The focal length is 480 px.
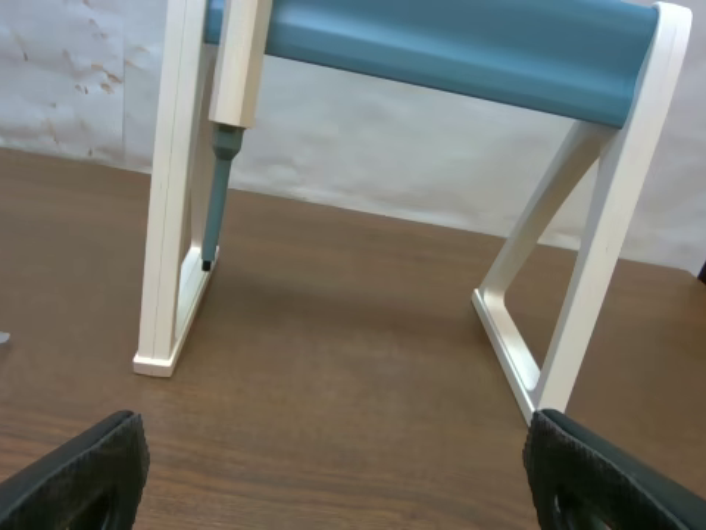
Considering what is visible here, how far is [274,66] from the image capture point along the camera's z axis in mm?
554

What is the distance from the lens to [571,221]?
2.183ft

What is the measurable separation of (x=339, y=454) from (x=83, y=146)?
0.503 metres

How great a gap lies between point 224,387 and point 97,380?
8.1 centimetres

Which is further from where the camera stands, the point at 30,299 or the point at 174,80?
the point at 30,299

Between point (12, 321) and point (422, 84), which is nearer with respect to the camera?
point (422, 84)

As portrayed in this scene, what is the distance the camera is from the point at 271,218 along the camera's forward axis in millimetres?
564

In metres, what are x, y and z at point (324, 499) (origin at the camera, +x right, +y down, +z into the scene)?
(-0.016, 0.133, 0.270)

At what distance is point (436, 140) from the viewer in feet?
1.970

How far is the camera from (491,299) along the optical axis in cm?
47.0

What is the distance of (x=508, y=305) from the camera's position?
1.646 feet

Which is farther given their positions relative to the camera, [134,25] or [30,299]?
[134,25]

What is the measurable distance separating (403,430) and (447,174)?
14.97 inches

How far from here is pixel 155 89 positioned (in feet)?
1.821

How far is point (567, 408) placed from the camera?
1.248 feet

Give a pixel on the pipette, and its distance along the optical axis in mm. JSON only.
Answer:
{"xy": [228, 90], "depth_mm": 254}

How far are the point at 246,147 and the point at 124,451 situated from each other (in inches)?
21.33

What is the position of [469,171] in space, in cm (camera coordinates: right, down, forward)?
(14.9, -11.9, 62.0)
